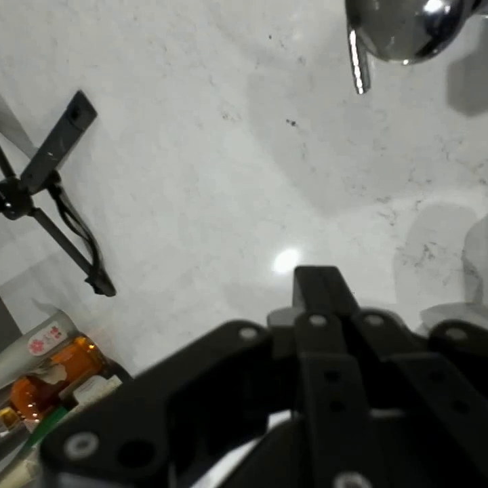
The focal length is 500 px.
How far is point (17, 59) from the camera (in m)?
0.510
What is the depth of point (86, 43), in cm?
41.2
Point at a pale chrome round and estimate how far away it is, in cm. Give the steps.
Position in the image: (406, 29)
Opposite edges: (355, 32), (458, 32)
Span in the image = 458 − 355 = 103 px
Physical span ≈ 3.1 cm
Distance = focal length × physical span / span in the image = 500 × 3.1 / 103 = 15.0 cm
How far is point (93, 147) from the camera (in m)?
0.500
